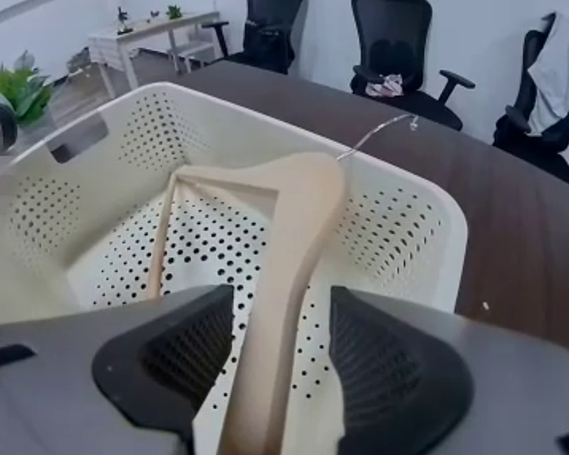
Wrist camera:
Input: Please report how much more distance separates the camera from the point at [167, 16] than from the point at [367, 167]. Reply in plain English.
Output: Around 139.6 cm, I think.
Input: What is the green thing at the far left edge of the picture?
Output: A leafy plant
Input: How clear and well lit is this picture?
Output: Brightly lit but a bit soft
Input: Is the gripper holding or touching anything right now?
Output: A wooden clothes hanger sits between the gripper's two jaws, though it's hard to tell how firmly they hold it.
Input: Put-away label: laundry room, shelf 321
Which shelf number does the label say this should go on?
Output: The label says it should go on shelf 321.
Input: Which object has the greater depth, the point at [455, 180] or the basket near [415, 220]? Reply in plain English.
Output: The point at [455, 180] is further away.
